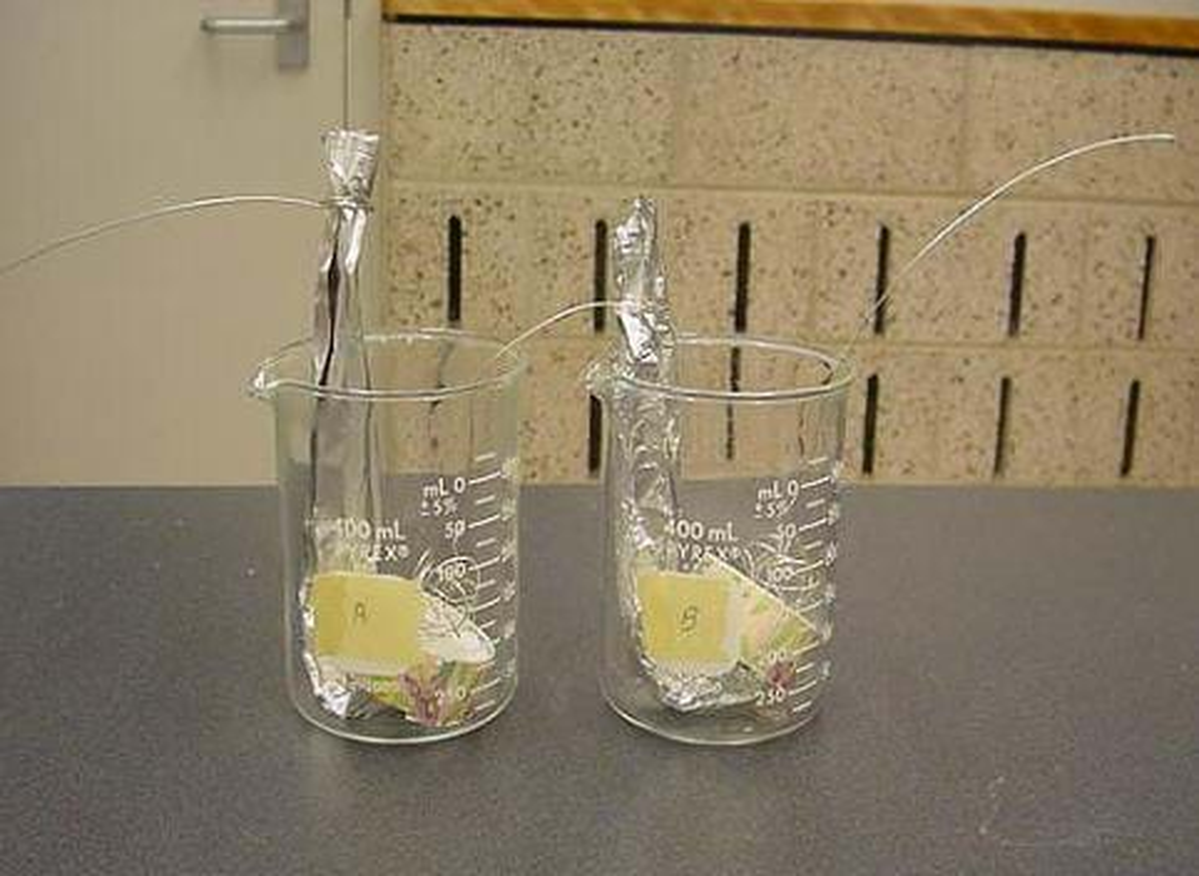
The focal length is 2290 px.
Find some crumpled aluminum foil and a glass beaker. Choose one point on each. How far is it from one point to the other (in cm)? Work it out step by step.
Crumpled aluminum foil: at (339, 414), depth ≈ 71.4 cm
Glass beaker: at (401, 536), depth ≈ 71.7 cm
Offset in the image plane ≈ 4.3 cm
Depth offset = 71.7 − 71.4 = 0.3 cm
Distance = √(offset in the image plane² + depth offset²) = √(4.3² + 0.3²) = 4.3 cm
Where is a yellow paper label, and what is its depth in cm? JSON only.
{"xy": [366, 620], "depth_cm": 70.1}
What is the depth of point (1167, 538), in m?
0.948
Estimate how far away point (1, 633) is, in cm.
80.5
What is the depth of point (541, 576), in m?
0.890
